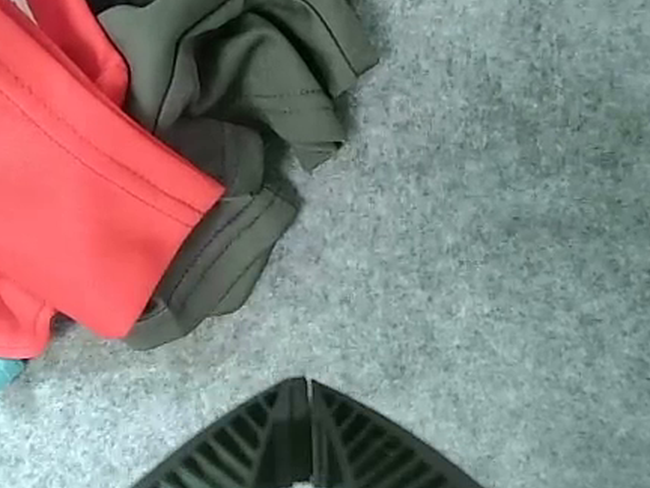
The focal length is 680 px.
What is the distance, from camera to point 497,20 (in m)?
0.222

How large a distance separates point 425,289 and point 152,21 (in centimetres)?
12.0

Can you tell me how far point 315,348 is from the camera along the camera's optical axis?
238 millimetres

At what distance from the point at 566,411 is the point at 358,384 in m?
0.074

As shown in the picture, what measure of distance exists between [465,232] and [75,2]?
0.135 metres

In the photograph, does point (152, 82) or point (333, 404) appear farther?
point (152, 82)

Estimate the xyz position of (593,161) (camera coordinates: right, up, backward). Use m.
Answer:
(0.089, 0.027, -0.226)

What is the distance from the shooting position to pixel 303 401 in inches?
4.99

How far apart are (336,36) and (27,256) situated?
0.105 metres

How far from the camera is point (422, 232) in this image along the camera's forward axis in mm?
232

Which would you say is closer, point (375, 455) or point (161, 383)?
point (375, 455)

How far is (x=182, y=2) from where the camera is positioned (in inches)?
7.23

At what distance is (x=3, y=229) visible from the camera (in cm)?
18.0

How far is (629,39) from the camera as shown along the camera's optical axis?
22.1 cm

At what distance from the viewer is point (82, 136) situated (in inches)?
6.70

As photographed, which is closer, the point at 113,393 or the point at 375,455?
the point at 375,455

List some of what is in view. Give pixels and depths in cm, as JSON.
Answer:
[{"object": "olive shirt", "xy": [230, 41], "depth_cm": 19.5}, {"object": "red shirt", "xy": [5, 161], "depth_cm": 17.2}]

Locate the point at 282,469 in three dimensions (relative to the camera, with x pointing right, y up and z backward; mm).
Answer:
(-7, -39, -117)
